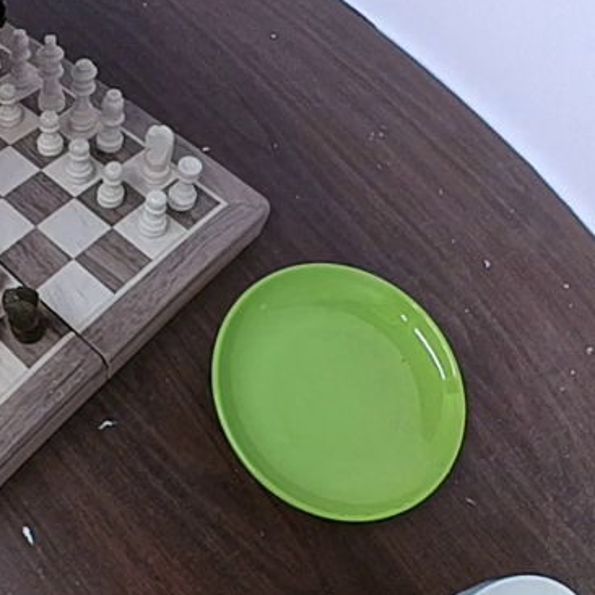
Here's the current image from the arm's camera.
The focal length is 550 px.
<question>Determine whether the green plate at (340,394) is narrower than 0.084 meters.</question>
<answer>no</answer>
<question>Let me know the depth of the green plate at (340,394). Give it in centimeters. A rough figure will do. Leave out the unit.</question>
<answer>30</answer>
